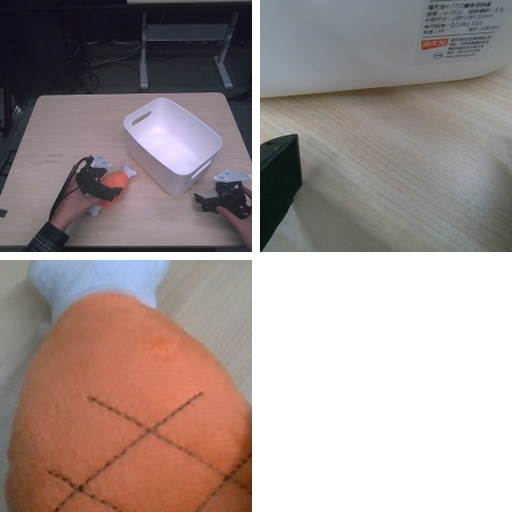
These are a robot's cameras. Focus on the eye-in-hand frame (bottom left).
Question: Guess how far the surface at x=20, y=510 is from the lens.
[a] 171 mm
[b] 50 mm
[c] 92 mm
[d] 27 mm
Answer: c

Question: What's the distance from my viewpoint to the orange plush drumstick seen at x=148, y=464?
[a] 91 mm
[b] 20 mm
[c] 190 mm
[d] 43 mm
Answer: a

Question: The surface at x=68, y=495 vs the surface at x=1, y=493, which is nearer the lens?
[a] the surface at x=68, y=495
[b] the surface at x=1, y=493
Answer: a

Question: Please determine whether the surface at x=9, y=401 is closer to the camera than the surface at x=153, y=417.
[a] No
[b] Yes
Answer: a

